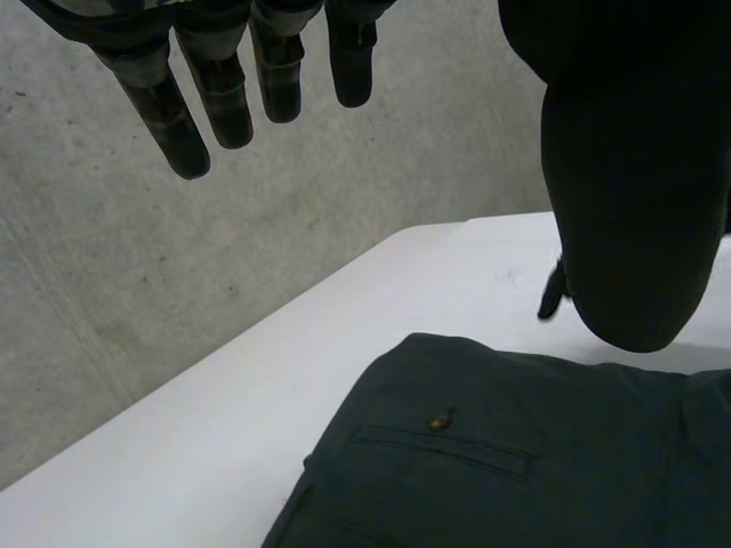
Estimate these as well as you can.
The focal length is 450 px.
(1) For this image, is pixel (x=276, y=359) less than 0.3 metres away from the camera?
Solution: No.
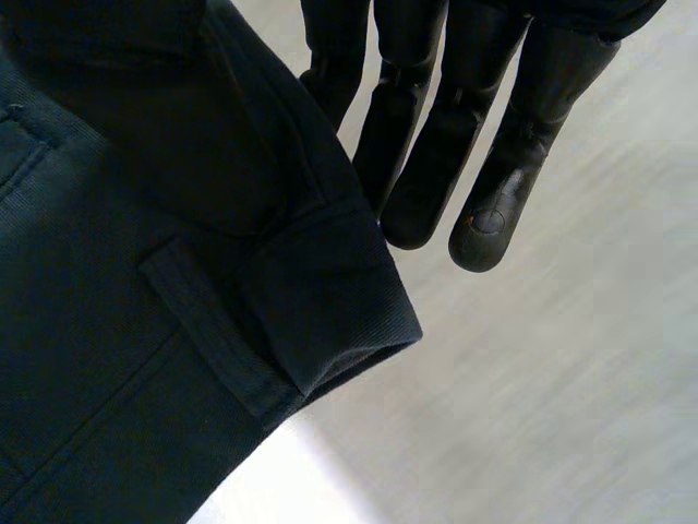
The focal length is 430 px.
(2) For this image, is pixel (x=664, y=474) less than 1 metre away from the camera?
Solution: Yes.
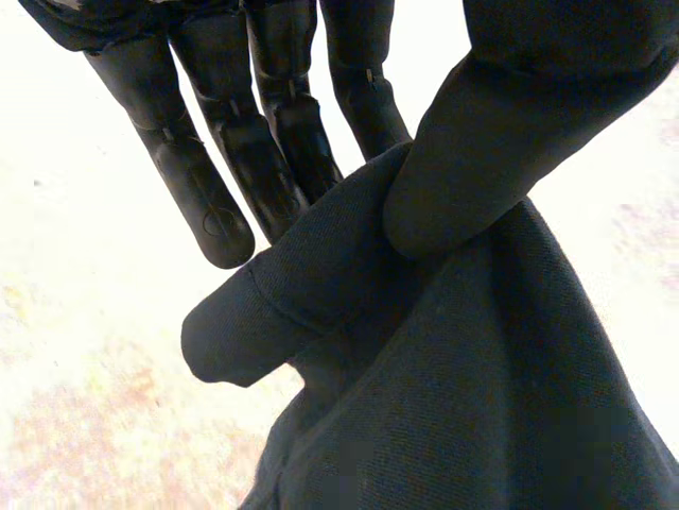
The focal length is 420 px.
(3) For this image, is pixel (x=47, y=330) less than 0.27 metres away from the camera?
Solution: No.
